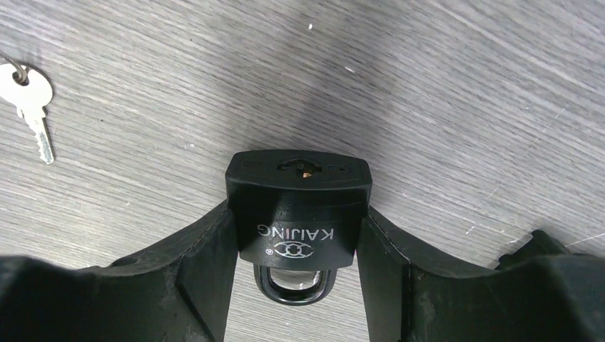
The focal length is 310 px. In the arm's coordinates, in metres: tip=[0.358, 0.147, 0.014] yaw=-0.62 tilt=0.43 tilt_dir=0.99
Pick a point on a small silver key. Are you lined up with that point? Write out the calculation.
Small silver key: pixel (33, 100)
Spot straight below the gripper: (297, 206)
Error right in the picture ≈ -0.108 m
Error up in the picture ≈ 0.052 m
Picture right, in the arm's axes = (cos(yaw), sin(yaw)) = (cos(-0.62), sin(-0.62)) = (0.814, -0.581)
Picture up, in the arm's axes = (-sin(yaw), cos(yaw)) = (0.581, 0.814)
Move = error right × picture right + error up × picture up = -0.108 × (0.814, -0.581) + 0.052 × (0.581, 0.814) = (-0.058, 0.105) m
Target = tip + move = (0.358, 0.147) + (-0.058, 0.105) = (0.300, 0.252) m
Length of the move = √((-0.058)² + 0.105²) = 0.120 m
Lined up (within 0.02 m)? 0.120 ≥ 0.02, so no
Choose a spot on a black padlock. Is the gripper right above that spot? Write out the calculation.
Black padlock: pixel (298, 206)
Spot straight below the gripper: (297, 206)
Error right in the picture ≈ 0.001 m
Error up in the picture ≈ 0.017 m
Picture right, in the arm's axes = (cos(yaw), sin(yaw)) = (cos(-0.62), sin(-0.62)) = (0.814, -0.581)
Picture up, in the arm's axes = (-sin(yaw), cos(yaw)) = (0.581, 0.814)
Move = error right × picture right + error up × picture up = 0.001 × (0.814, -0.581) + 0.017 × (0.581, 0.814) = (0.011, 0.013) m
Target = tip + move = (0.358, 0.147) + (0.011, 0.013) = (0.369, 0.160) m
Length of the move = √(0.011² + 0.013²) = 0.017 m
Lined up (within 0.02 m)? 0.017 < 0.02, so yes
